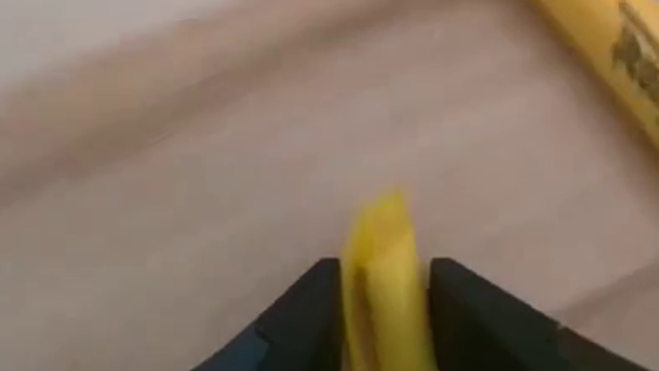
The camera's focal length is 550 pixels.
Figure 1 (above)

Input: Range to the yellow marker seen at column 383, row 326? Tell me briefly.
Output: Its depth is about 103 mm.
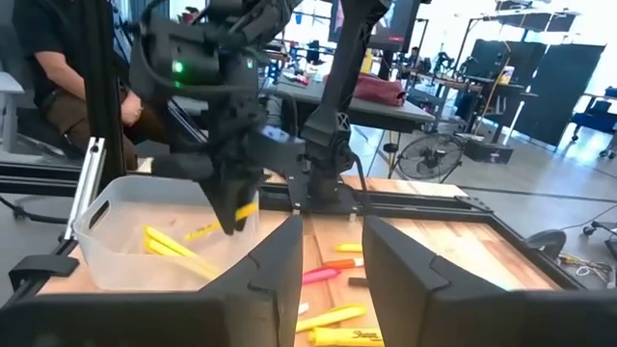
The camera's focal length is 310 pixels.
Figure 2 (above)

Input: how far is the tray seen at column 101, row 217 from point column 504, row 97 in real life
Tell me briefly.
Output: The distance is about 4798 mm.
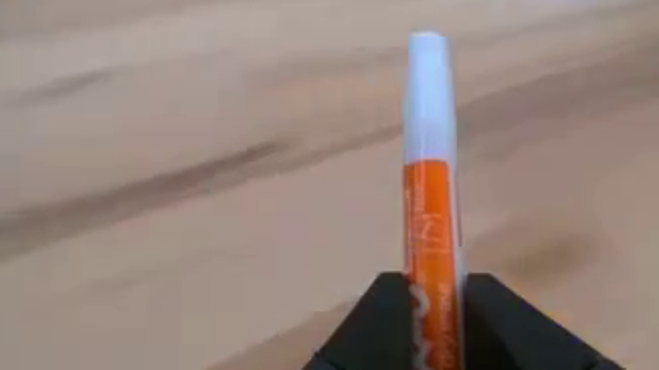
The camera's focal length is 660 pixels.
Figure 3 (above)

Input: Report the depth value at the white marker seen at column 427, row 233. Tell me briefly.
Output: 106 mm from the camera.
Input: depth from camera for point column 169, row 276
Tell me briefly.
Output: 165 mm from the camera.
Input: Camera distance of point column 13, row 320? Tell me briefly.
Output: The camera is 150 mm from point column 13, row 320.
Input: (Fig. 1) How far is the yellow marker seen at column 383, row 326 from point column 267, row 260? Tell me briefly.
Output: Just about 27 mm.
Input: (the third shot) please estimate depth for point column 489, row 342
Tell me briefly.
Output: It's about 81 mm away.
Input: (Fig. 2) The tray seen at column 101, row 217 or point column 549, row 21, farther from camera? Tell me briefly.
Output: point column 549, row 21
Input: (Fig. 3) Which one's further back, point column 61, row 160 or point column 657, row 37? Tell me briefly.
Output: Point column 657, row 37 lies farther out.
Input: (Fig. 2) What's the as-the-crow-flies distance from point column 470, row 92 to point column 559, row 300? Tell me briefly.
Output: 4904 mm or so.
